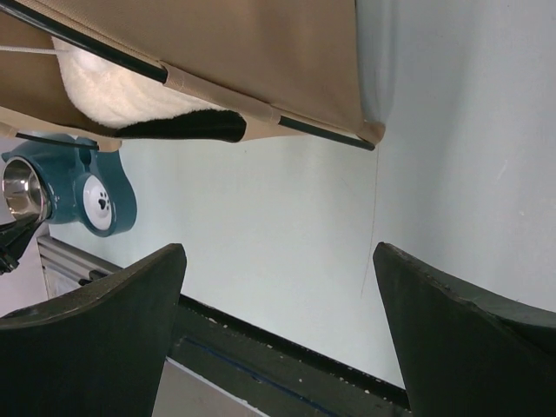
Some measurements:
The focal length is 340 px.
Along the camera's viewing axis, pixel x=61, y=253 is 709 mm out.
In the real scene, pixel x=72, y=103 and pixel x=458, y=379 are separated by 454 mm, point to point.
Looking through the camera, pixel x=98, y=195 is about 546 mm away.
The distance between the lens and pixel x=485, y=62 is 259 mm.
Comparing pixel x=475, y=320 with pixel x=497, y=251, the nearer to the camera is pixel x=475, y=320.
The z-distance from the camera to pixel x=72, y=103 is 392 mm.
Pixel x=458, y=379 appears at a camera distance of 79 mm.
